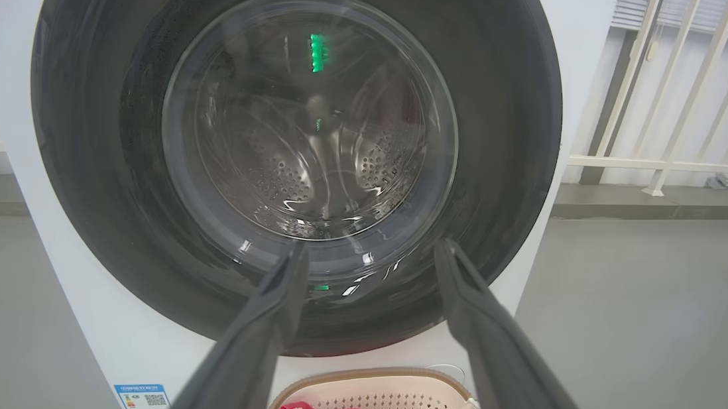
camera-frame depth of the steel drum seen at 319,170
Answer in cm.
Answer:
38.1cm
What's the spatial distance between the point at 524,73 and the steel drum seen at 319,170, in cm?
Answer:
23.3cm
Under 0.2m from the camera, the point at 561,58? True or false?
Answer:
false
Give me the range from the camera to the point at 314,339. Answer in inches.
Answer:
15.4in
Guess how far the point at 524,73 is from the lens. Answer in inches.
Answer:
11.0in
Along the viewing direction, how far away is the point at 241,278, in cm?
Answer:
37.0cm
